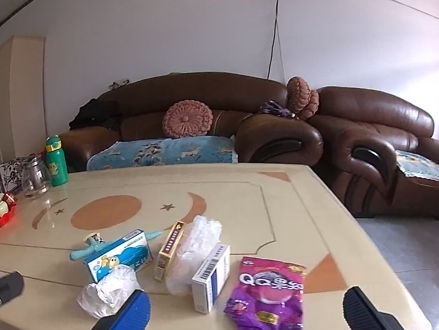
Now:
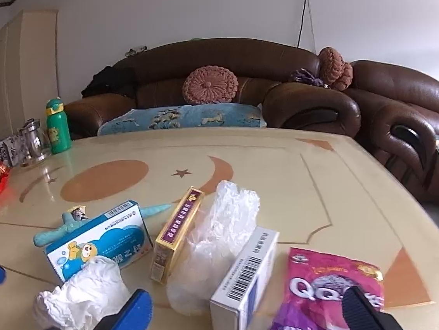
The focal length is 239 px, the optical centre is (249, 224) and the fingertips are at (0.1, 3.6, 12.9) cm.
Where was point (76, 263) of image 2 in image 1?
[105, 269]
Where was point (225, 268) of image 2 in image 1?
[199, 266]
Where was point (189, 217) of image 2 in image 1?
[177, 239]
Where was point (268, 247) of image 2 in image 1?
[222, 253]
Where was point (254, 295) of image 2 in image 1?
[215, 280]
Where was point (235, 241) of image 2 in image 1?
[206, 252]
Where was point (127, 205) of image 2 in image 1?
[136, 232]
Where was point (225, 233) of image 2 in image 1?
[199, 247]
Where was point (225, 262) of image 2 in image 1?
[199, 263]
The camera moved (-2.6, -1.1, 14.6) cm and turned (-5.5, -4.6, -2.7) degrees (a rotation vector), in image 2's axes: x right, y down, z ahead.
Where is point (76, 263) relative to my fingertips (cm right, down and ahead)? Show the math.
In image 1: (105, 269)
Lens distortion: too large to triangulate
Depth by eye ≈ 18.7 cm
Right of the camera ≈ -17.0 cm
Down from the camera ≈ 3.8 cm
From the fingertips = (right, down, depth) − fingertips = (-17.0, 3.8, 18.7) − (0.1, 3.6, 12.9) = (-17.1, 0.2, 5.8) cm
Between the fingers? no
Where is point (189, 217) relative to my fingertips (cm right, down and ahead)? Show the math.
In image 1: (177, 239)
Lens distortion: small
With the camera's turn undone = (177, 239) rotated by (5.5, 4.6, 2.7) degrees = (197, 213)
Disparity in x = 197 − 189 = 8 px, too small to triangulate
Depth by eye ≈ 22.2 cm
Right of the camera = (x − centre x) × depth ÷ focal length = (189 − 249) × 22.2 ÷ 239 = -5.6 cm
Down from the camera = (y − centre y) × depth ÷ focal length = (217 − 224) × 22.2 ÷ 239 = -0.7 cm
From the fingertips = (right, down, depth) − fingertips = (-5.6, -0.7, 22.2) − (0.1, 3.6, 12.9) = (-5.7, -4.3, 9.3) cm
Between the fingers? no
